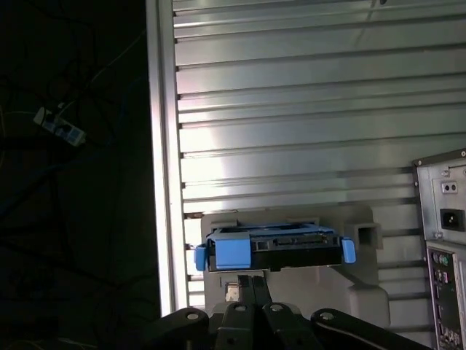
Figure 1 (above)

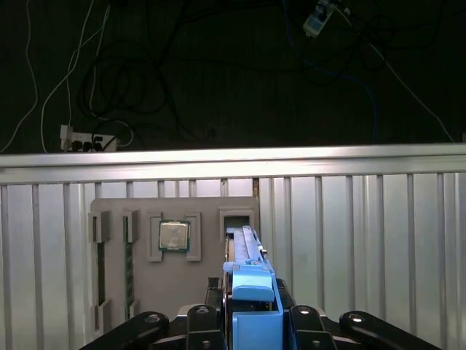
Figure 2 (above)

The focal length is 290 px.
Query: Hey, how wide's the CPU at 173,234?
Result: Probably around 35 millimeters.
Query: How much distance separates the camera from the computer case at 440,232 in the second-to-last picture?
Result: Around 342 millimeters.
